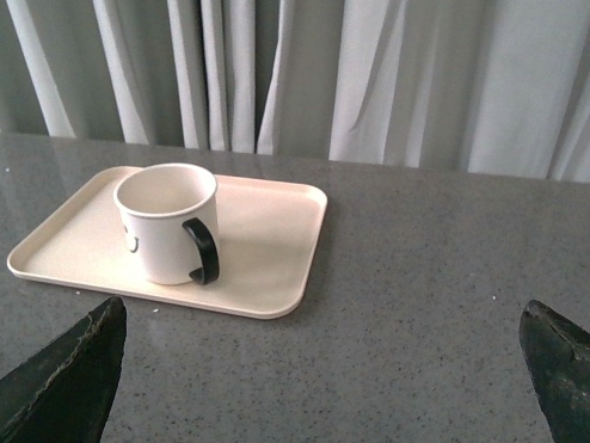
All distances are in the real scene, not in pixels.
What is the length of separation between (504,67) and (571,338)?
54.8 cm

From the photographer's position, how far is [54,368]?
74mm

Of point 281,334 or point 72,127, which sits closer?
point 281,334

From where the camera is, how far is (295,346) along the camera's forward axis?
0.399 meters

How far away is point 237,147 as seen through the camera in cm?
69.7

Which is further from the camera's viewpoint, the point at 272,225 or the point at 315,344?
the point at 272,225

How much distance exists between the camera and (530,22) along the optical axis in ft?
1.696

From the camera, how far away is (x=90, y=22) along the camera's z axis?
652 mm

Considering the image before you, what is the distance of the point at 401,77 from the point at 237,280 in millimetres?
322

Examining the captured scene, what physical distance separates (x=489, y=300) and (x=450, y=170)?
0.271 meters

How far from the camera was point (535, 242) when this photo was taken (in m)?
0.523

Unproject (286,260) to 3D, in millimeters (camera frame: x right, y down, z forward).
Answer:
(-9, 40, 490)

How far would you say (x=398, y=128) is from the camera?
0.631 meters

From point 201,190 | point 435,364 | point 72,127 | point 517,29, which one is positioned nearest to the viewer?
point 435,364

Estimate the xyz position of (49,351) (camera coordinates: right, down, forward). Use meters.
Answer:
(-0.041, 0.022, 0.079)

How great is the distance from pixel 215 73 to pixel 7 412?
0.601m

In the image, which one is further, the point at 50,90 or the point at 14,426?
the point at 50,90

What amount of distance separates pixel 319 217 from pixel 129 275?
0.707ft

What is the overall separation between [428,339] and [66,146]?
59.7 cm

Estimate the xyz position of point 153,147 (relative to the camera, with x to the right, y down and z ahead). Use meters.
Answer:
(-0.215, -0.113, 0.714)

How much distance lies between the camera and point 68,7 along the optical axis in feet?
2.131

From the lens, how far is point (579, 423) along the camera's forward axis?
85 millimetres

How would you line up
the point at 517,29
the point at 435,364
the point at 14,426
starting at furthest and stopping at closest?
the point at 517,29 > the point at 435,364 > the point at 14,426
